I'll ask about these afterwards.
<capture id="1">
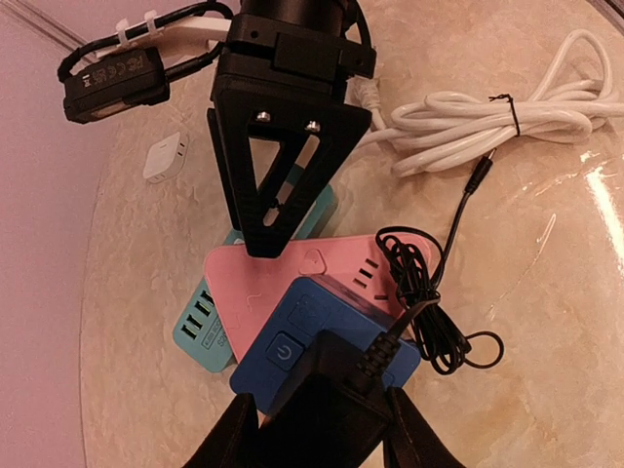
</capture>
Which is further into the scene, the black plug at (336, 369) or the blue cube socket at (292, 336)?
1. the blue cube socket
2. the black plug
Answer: 1.
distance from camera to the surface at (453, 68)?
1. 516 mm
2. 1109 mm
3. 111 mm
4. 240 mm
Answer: 4.
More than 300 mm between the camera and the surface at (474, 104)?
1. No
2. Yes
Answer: 1.
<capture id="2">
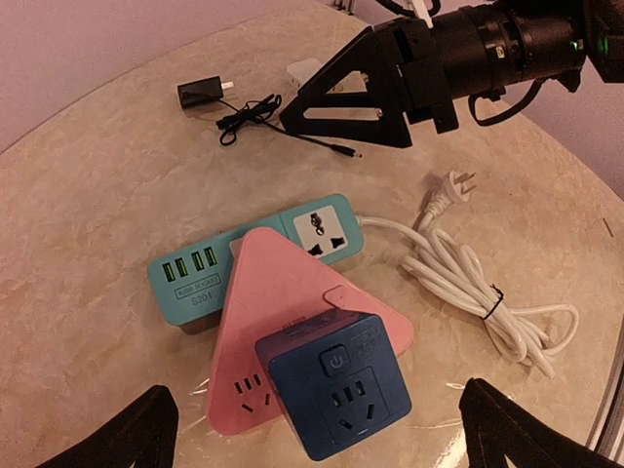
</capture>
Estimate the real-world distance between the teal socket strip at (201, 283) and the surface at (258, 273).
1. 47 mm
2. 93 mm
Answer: 1.
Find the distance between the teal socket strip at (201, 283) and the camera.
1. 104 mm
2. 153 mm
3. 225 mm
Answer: 3.
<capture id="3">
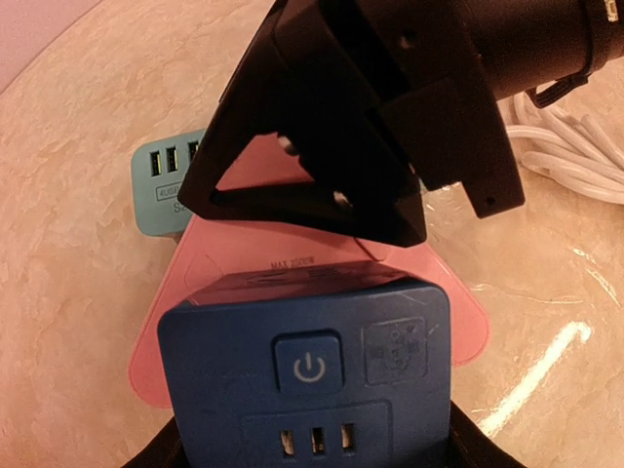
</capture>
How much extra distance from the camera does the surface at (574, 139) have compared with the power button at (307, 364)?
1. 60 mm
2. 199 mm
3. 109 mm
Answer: 3.
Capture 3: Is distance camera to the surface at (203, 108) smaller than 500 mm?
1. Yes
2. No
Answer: 1.
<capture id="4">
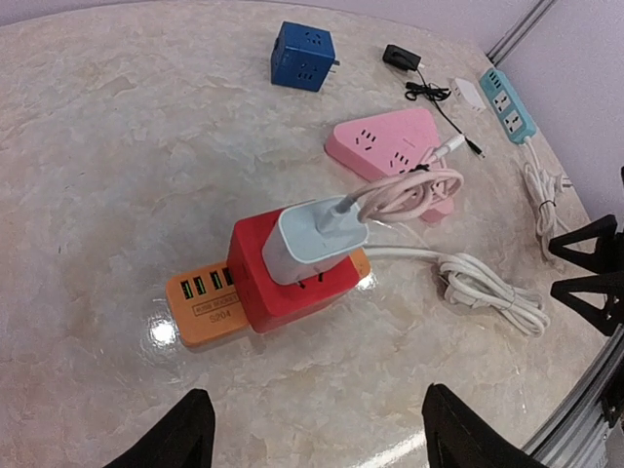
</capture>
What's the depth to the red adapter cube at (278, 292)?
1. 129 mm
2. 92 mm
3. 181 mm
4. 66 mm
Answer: 3.
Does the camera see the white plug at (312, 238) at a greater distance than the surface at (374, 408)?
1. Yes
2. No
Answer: 2.
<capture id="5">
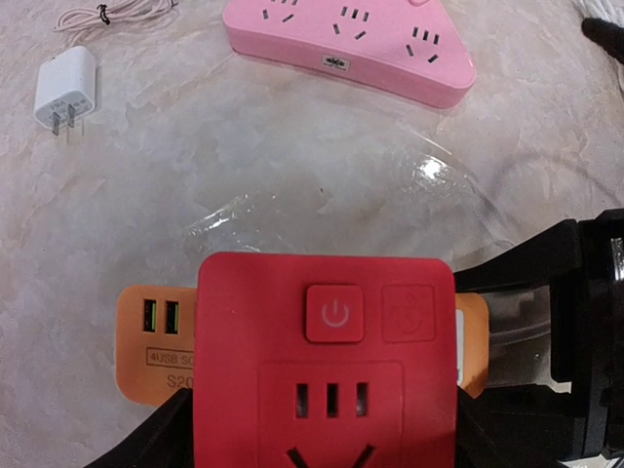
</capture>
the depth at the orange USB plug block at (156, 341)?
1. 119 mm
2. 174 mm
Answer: 1.
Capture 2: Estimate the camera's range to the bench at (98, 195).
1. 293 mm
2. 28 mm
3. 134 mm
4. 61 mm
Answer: 1.
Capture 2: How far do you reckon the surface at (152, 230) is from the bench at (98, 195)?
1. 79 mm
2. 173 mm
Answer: 1.
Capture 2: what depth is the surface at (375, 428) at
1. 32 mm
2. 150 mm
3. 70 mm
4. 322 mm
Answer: 2.
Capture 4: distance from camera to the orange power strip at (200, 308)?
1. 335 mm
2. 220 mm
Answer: 2.
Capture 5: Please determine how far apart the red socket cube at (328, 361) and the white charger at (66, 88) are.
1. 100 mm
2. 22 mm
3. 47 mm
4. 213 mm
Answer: 4.
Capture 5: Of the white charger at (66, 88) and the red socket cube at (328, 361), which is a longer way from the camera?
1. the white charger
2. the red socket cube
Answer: 1.
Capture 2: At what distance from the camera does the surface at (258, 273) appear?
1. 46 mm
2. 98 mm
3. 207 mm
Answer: 3.
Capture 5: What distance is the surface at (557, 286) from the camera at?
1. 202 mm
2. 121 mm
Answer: 2.
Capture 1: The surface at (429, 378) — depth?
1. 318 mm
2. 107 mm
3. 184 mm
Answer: 3.
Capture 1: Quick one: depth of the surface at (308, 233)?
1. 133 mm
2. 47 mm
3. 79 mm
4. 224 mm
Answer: 4.
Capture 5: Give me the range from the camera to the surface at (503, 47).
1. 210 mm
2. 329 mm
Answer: 1.
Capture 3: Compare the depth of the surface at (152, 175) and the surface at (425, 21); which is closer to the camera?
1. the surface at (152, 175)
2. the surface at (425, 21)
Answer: 2.
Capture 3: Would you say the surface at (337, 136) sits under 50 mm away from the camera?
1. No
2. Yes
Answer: 1.
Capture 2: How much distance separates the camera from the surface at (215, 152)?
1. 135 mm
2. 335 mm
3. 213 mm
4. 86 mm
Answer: 2.
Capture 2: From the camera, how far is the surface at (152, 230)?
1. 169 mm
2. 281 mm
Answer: 2.
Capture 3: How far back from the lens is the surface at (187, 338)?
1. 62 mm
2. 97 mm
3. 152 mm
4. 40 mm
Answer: 1.
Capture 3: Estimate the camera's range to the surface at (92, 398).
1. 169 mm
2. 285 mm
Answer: 1.
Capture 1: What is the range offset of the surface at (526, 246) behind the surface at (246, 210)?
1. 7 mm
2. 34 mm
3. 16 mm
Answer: 2.
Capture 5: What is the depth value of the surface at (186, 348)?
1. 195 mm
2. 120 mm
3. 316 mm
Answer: 2.
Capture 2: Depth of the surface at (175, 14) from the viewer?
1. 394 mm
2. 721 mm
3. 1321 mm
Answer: 1.
